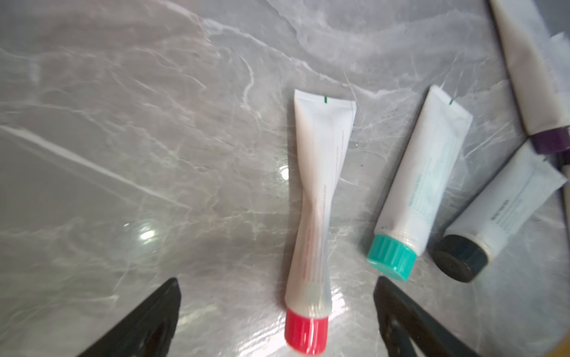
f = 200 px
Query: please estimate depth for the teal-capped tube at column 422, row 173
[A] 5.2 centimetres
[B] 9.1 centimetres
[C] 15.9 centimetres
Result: [C] 15.9 centimetres
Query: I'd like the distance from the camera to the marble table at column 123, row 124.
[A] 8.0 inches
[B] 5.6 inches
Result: [B] 5.6 inches
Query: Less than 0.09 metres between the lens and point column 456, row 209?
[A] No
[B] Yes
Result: [A] No
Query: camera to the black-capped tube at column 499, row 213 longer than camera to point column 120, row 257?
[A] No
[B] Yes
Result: [B] Yes
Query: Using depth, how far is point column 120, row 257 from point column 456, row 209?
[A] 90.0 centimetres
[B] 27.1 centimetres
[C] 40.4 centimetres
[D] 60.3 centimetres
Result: [B] 27.1 centimetres
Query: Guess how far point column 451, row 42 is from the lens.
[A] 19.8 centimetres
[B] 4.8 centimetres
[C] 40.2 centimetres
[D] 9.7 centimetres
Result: [A] 19.8 centimetres
